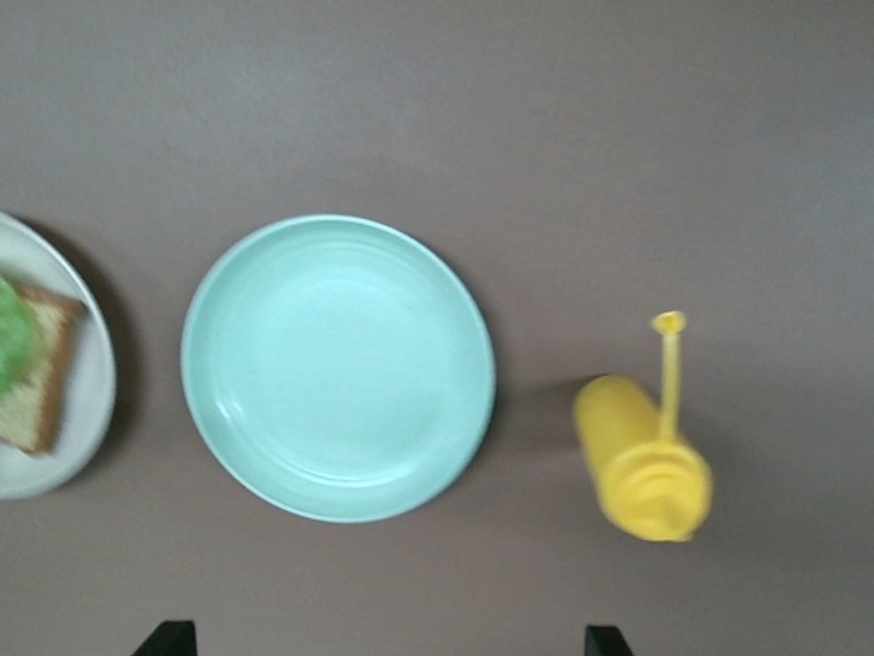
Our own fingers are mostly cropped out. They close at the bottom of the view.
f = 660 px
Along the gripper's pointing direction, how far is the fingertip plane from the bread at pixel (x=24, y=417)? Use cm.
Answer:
Looks like 29.0 centimetres.
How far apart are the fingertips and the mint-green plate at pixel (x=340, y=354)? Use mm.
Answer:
About 291 millimetres from the mint-green plate at pixel (x=340, y=354).
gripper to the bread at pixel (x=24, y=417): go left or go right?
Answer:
Pretty sure it's left.
